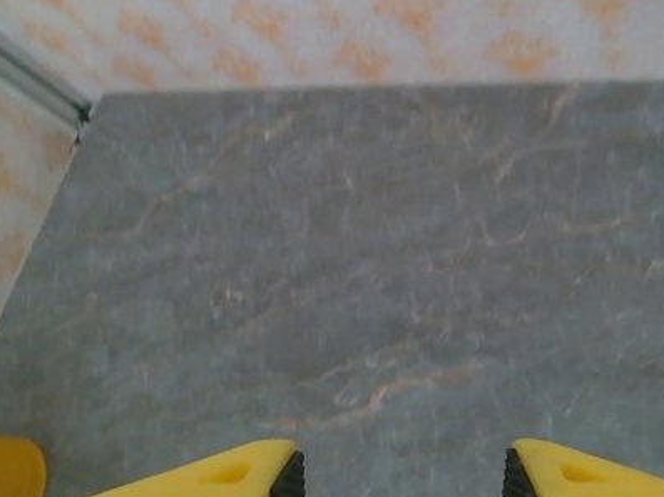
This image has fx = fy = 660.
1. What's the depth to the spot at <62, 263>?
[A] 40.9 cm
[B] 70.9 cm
B
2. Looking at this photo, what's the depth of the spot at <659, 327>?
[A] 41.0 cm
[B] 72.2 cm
A
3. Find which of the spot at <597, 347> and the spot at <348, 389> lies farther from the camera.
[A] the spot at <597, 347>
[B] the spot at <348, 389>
B
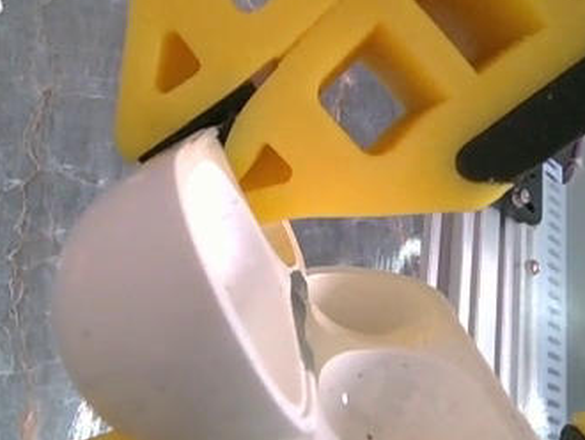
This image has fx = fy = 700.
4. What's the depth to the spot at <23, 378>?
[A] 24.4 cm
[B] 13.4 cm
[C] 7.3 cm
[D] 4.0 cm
A
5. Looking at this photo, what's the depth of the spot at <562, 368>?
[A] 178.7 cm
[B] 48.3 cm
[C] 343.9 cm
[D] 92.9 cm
B
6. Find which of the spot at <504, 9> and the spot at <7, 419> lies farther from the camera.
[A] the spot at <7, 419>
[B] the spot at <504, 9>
A
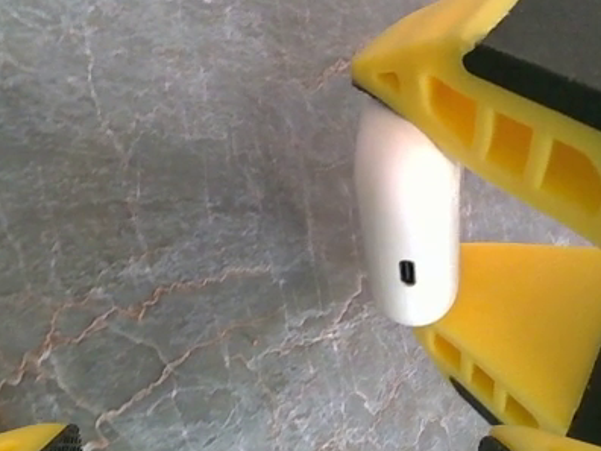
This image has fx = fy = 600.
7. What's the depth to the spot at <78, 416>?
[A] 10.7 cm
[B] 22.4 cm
A
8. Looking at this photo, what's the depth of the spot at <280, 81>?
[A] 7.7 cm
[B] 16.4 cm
B
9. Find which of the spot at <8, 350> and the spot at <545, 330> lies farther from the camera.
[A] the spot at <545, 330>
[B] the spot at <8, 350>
A
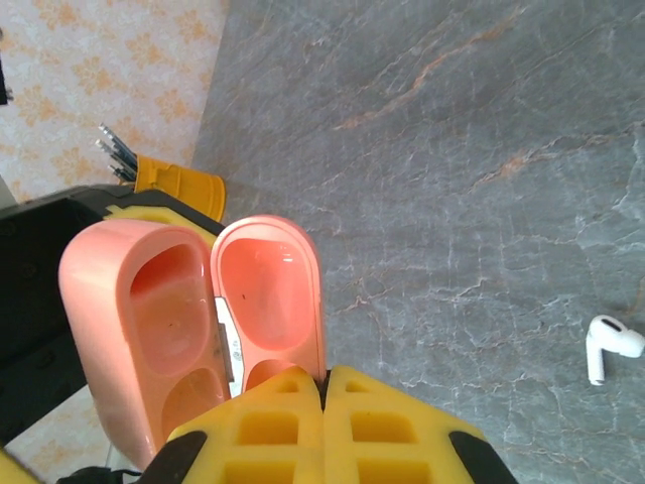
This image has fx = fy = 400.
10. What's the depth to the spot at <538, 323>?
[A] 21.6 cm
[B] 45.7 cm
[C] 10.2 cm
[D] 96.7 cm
A
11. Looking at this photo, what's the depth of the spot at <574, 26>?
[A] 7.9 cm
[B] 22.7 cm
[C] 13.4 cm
B
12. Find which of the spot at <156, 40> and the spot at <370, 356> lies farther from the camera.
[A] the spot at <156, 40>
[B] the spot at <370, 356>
A
